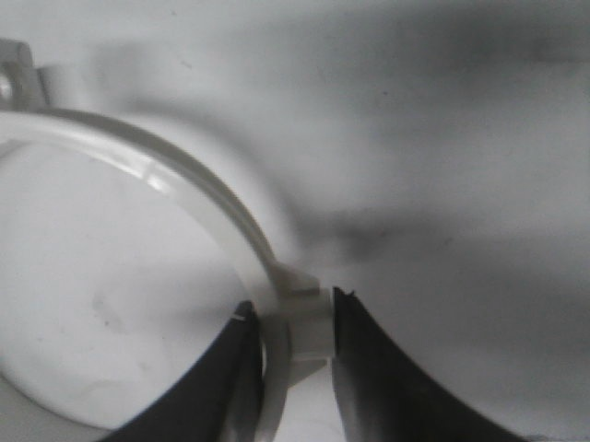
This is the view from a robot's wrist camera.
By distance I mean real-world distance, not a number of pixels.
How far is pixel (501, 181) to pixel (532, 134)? The distance is about 16 millimeters.
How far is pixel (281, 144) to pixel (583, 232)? The distance is about 95 millimeters.
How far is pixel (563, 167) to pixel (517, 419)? The distance is about 85 millimeters.
